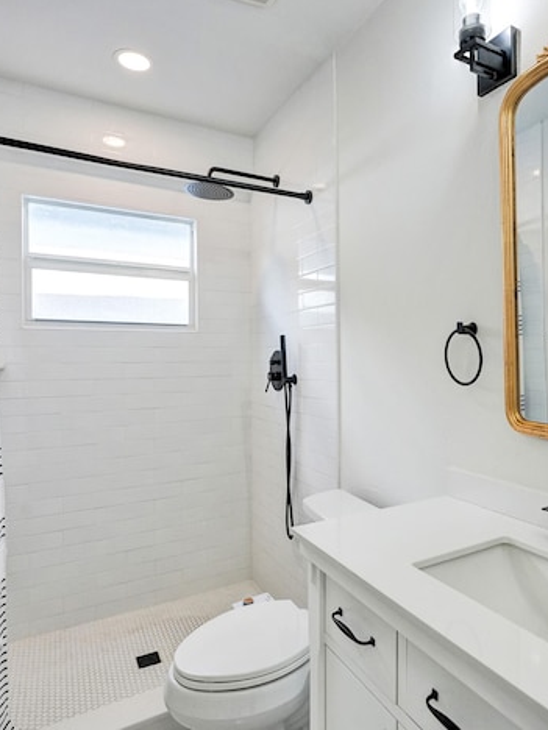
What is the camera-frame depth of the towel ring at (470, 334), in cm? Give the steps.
Opposite edges: (462, 321), (462, 386)
Real size across the view ≈ 19.2 cm
Size in pixels = 386 - 321 = 65 px
Focal length ≈ 470 px
Depth = focal length × real size / size in pixels = 470 × 19.2 / 65 = 138.8 cm
